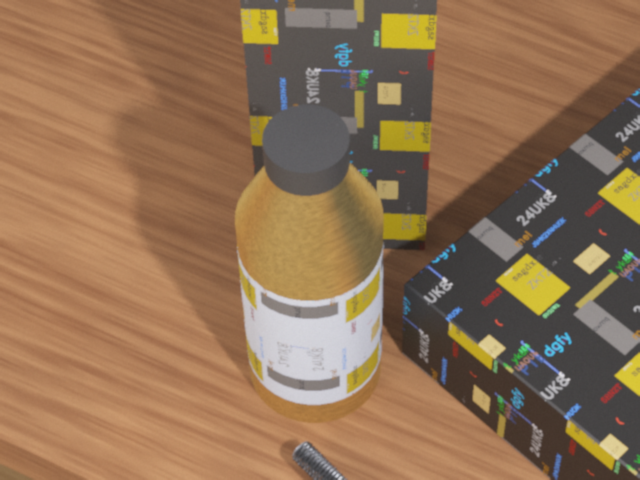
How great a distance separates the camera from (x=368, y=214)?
0.627 m

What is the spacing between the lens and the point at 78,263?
75.6 cm

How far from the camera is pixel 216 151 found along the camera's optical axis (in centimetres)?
79.0

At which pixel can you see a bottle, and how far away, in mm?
(311, 270), 622 mm

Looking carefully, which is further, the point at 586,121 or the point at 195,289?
the point at 586,121

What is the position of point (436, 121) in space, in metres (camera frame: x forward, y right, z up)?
(0.798, 0.053, 0.054)

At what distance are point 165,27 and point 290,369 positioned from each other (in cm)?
22.6

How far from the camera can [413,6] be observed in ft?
2.073

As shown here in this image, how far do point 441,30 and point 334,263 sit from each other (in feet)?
0.783

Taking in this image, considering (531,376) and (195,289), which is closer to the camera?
(531,376)

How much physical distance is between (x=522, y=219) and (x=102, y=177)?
19.7cm

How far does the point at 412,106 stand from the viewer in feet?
2.223

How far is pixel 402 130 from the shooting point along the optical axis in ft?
2.263

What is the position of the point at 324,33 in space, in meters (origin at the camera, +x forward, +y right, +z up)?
(0.646, 0.002, 0.076)

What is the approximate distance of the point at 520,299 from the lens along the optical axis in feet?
2.225

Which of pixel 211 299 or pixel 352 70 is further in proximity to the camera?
pixel 211 299

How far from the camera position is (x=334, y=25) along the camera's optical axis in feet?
2.108

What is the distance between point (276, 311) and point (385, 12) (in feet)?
0.381
